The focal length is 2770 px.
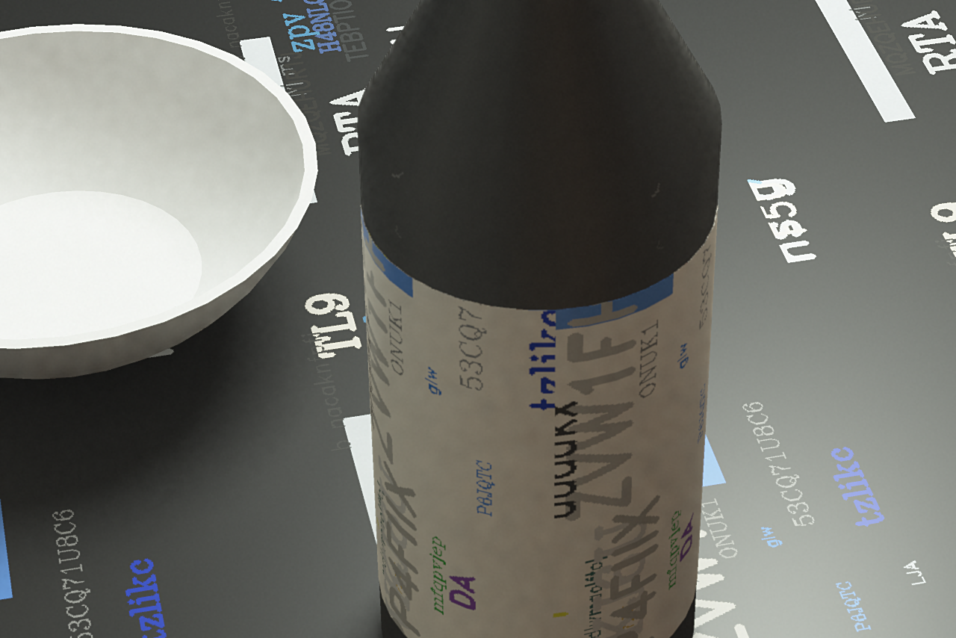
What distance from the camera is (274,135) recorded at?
0.662m

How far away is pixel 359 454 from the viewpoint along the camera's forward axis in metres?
0.615

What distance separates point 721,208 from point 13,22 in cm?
20.5

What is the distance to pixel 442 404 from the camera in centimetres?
50.1

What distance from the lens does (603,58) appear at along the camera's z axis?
1.526 ft

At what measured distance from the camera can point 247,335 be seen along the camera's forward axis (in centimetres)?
64.8

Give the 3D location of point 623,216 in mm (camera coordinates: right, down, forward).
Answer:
(25, -17, 471)

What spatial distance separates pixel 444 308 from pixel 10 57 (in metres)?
0.236

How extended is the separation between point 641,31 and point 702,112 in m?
0.021

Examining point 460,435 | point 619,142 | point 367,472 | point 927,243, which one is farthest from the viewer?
point 927,243

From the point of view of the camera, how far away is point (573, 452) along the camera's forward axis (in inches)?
19.77

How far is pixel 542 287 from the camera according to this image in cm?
47.7

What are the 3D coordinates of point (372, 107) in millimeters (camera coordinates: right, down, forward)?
(-19, -37, 487)

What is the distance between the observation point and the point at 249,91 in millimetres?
671

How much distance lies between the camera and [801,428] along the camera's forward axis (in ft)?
2.035

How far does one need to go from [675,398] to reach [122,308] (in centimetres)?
18.6

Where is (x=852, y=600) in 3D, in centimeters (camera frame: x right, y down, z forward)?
(7.8, 5.9, 57.9)

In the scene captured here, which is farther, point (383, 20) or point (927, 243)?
point (383, 20)

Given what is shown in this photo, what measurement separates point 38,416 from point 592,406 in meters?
0.177

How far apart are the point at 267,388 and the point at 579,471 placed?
0.144 meters

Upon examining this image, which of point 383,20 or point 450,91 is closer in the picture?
point 450,91

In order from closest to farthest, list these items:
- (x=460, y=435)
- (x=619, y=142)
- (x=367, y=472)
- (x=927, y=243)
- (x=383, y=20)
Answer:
(x=619, y=142)
(x=460, y=435)
(x=367, y=472)
(x=927, y=243)
(x=383, y=20)

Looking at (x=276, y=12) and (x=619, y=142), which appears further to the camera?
(x=276, y=12)
